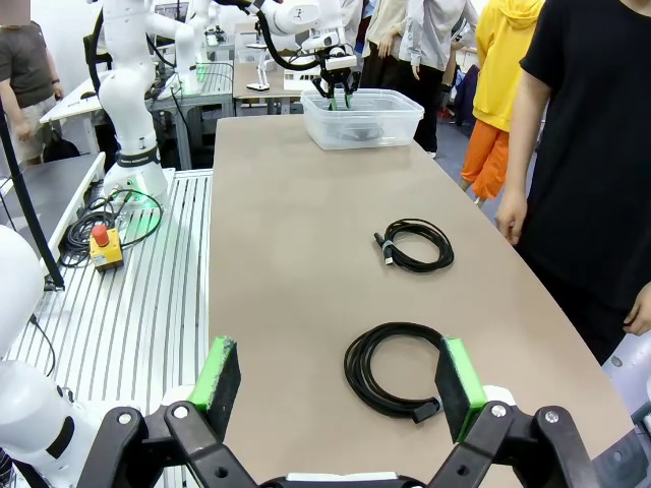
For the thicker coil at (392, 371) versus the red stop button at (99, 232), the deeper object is the red stop button.
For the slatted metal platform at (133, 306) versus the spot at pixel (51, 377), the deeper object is the slatted metal platform at (133, 306).
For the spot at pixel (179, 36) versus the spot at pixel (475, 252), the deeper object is the spot at pixel (179, 36).
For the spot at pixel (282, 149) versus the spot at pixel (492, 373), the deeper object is the spot at pixel (282, 149).
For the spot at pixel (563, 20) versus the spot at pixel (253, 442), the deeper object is the spot at pixel (563, 20).
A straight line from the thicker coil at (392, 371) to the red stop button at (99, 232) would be 679 millimeters long.
